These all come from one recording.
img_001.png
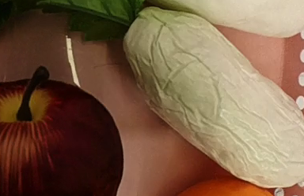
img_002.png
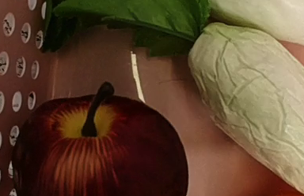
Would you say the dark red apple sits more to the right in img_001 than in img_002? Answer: no
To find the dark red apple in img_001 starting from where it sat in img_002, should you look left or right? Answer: left
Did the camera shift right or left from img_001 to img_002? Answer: left
